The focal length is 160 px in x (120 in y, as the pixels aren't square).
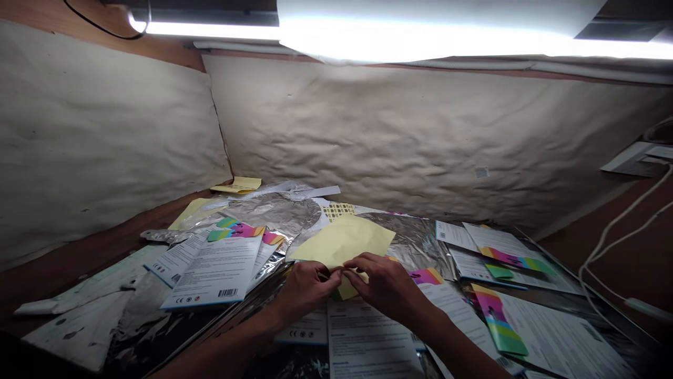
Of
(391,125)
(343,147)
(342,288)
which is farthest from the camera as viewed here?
(343,147)

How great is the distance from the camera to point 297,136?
539 millimetres

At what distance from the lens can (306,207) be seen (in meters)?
0.60

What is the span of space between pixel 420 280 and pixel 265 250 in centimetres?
37.5

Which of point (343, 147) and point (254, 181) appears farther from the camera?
point (254, 181)

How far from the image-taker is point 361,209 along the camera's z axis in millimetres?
652

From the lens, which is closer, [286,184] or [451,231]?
[451,231]

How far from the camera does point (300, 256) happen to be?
31.7 centimetres

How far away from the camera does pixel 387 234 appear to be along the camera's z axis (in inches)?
20.30

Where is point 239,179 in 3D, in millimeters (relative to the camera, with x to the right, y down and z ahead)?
(-391, -55, 723)

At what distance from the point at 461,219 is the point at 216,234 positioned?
78.8cm

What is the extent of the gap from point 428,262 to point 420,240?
0.10 metres

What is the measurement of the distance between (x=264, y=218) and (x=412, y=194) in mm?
507

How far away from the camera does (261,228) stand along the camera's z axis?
0.43 metres

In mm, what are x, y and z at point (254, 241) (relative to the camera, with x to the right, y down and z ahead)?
(-178, 166, 396)

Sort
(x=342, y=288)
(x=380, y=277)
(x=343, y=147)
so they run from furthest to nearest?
(x=343, y=147) > (x=342, y=288) > (x=380, y=277)

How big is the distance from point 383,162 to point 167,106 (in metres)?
0.60

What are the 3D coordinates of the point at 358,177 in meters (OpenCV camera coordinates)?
(0.105, -0.053, 0.581)

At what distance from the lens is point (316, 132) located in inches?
20.12

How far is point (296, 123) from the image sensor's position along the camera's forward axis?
508mm

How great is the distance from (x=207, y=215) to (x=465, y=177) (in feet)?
2.62

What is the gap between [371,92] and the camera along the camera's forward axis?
406 millimetres

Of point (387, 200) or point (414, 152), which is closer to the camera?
point (414, 152)
